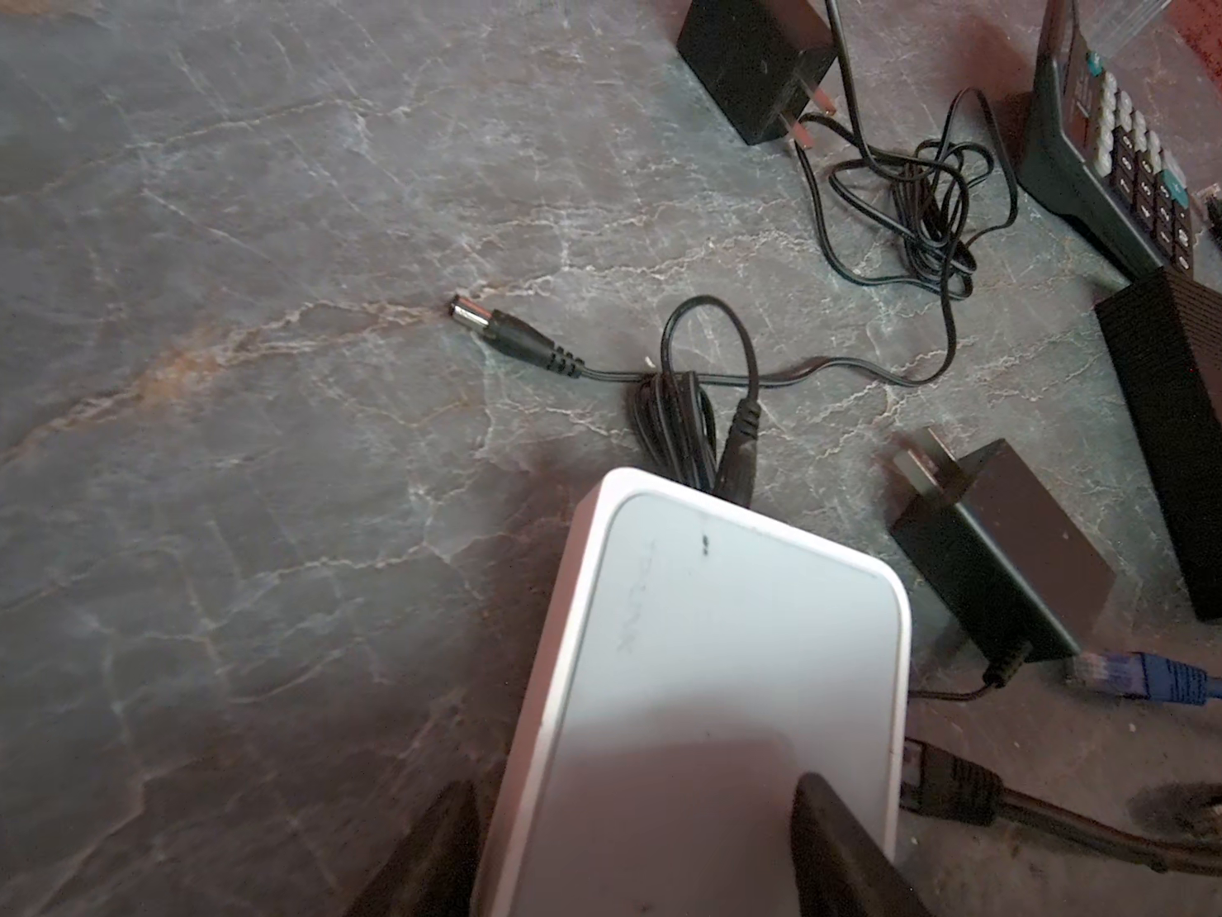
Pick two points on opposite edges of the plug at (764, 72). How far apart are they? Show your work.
True size ≈ 4.9 cm
Opposite edges: (693, 72), (826, 72)
Size in the image = 826 − 693 = 133 px
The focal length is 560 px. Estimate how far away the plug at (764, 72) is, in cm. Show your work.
Depth = focal length × true size ÷ size in the image = 560 × 4.9 ÷ 133 = 20.6 cm
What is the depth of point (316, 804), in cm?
10.0
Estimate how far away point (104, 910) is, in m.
0.086
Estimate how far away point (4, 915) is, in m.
0.082
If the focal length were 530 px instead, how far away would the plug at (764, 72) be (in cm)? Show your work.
Depth = focal length × true size ÷ size in the image = 530 × 4.9 ÷ 133 = 19.5 cm
